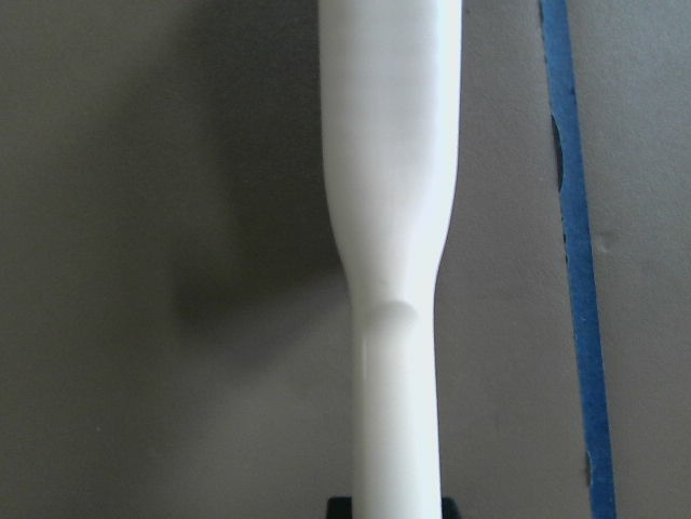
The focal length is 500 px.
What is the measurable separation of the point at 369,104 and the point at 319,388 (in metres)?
0.122

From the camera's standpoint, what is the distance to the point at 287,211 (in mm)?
198

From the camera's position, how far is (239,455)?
0.208m

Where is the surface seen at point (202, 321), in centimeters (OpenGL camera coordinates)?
(-5.9, -2.6, -20.3)

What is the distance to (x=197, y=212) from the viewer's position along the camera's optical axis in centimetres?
19.9

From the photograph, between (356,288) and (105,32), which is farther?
(105,32)

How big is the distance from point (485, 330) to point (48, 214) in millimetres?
182

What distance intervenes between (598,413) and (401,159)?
14.6cm

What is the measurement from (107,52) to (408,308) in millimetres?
160

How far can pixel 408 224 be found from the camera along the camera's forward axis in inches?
4.83

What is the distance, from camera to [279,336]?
203mm

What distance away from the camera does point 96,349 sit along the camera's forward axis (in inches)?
8.09

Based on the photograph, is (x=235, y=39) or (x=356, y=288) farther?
(x=235, y=39)

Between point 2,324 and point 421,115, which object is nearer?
point 421,115

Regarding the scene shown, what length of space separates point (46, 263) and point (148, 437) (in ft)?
0.271

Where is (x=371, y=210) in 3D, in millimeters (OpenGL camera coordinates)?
(6, 12, -123)

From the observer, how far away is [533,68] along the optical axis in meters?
0.190

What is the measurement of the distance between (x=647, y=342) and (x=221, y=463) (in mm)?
180

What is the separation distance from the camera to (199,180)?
198 mm

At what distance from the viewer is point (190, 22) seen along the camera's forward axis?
0.192 m

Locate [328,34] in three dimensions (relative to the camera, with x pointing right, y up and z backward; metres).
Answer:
(-0.005, 0.060, -0.133)
